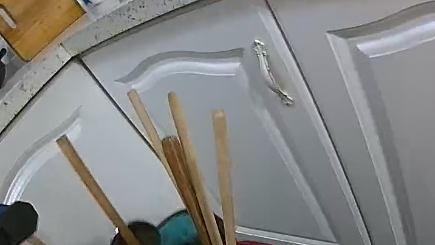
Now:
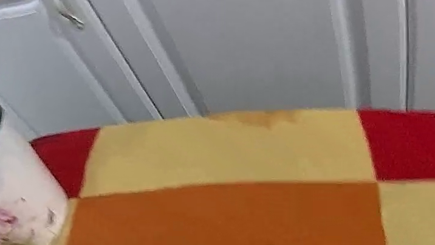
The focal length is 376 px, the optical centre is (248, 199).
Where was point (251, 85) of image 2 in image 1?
out of view
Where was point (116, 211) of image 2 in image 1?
out of view
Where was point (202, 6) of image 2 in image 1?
out of view
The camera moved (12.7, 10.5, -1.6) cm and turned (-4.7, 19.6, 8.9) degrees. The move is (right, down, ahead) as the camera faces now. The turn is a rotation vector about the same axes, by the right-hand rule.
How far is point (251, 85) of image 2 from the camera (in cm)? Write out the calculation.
In image 1: out of view, so can't triangulate
Estimated depth ≈ 59.8 cm
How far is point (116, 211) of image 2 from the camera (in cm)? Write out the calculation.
In image 1: out of view, so can't triangulate
Estimated depth ≈ 31.0 cm
